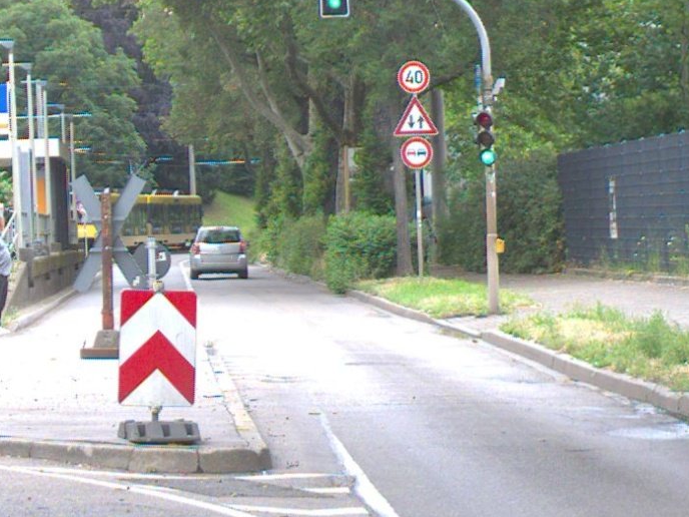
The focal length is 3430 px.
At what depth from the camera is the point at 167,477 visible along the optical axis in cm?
2108

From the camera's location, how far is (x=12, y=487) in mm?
19777

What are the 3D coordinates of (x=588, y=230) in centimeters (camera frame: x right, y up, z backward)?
(542, 60, -7668)

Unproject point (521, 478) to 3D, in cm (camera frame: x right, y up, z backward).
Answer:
(109, -136, -2139)

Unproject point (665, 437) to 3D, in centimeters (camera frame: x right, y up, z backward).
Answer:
(239, -132, -2564)

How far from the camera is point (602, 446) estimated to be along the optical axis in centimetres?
2415

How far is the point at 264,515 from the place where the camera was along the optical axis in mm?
18265

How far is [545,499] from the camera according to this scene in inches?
776

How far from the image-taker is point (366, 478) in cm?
2129

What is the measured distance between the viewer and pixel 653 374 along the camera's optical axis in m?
32.6

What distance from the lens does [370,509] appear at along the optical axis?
1886cm

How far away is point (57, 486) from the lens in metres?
19.8
